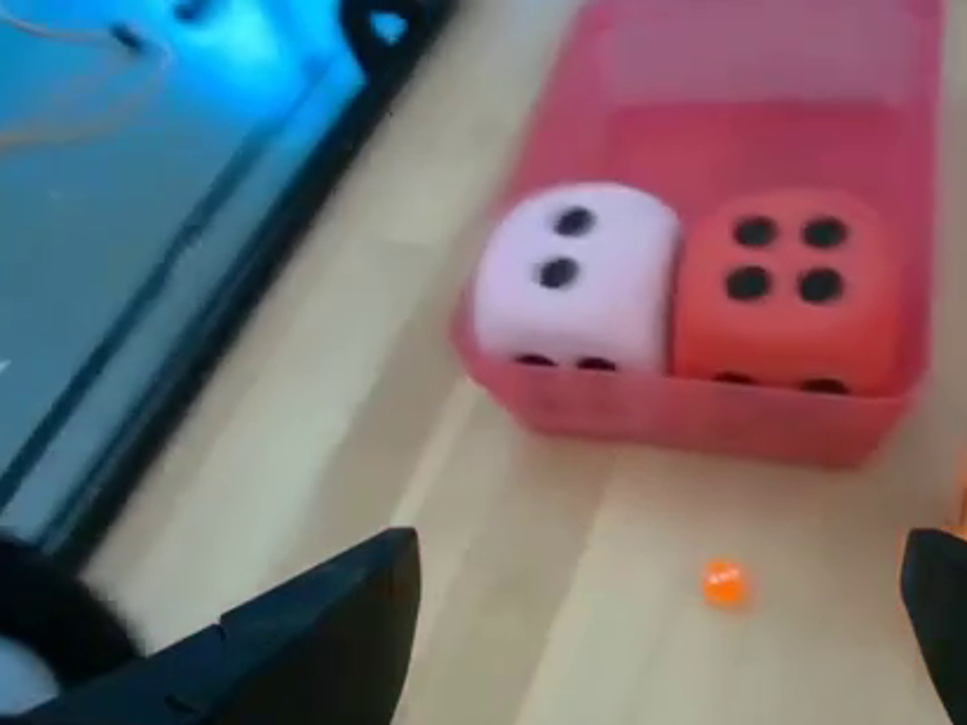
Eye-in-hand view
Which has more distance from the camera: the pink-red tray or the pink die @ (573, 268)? The pink-red tray
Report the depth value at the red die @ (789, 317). 27 cm
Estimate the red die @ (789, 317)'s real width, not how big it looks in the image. 8 cm
